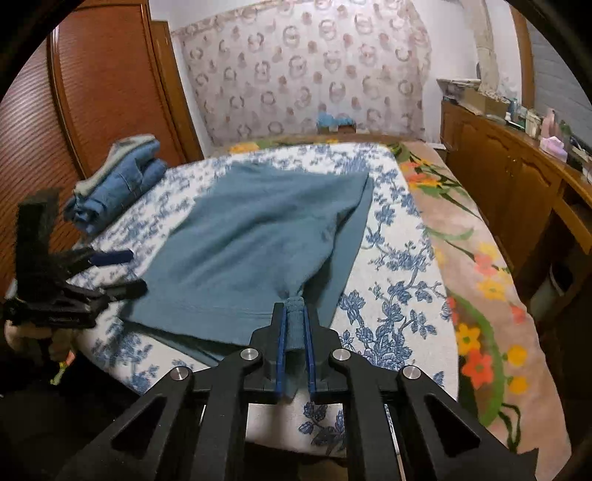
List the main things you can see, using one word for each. Grippers, bed, cloth, sheet, clothes, headboard, wardrobe, cabinet, hand
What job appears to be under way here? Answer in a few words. Folding a cloth or garment
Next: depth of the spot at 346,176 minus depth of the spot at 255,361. Depth-wise, the spot at 346,176 exceeds the spot at 255,361 by 8.8 inches.
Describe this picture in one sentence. Black grippers are at a bed in a bedroom, where a blue-grey cloth is spread over a white sheet with a blue floral pattern, near a pile of folded clothes and a wooden cabinet.
